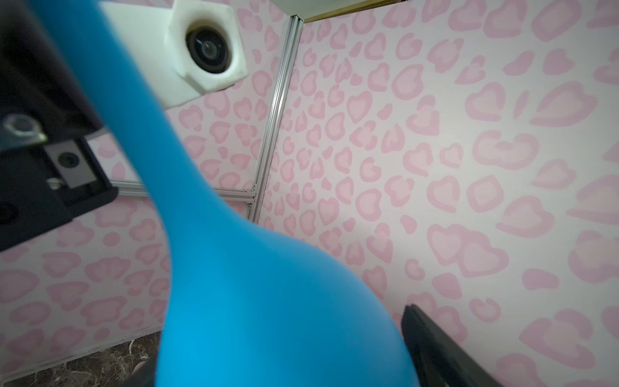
Please tell me the depth of the point at x=236, y=103 as seen from the camera.
A: 37 cm
B: 66 cm
C: 117 cm
D: 208 cm
-> B
Could you work out the distance between the point at x=407, y=372 and the point at x=447, y=325?
A: 24 cm
B: 77 cm
C: 43 cm
D: 139 cm
-> C
The point at x=251, y=91: more than 40 cm from the lens or not?
A: No
B: Yes
-> B
distance camera the point at x=447, y=325
A: 55 cm
B: 20 cm
C: 28 cm
D: 39 cm
-> D
What's the distance to the point at x=510, y=216 from the camera position?
A: 35 cm
B: 74 cm
-> A
Please compare the point at x=184, y=21 and the point at x=496, y=353 and say which is nearer to the camera.
A: the point at x=496, y=353
B: the point at x=184, y=21
-> B
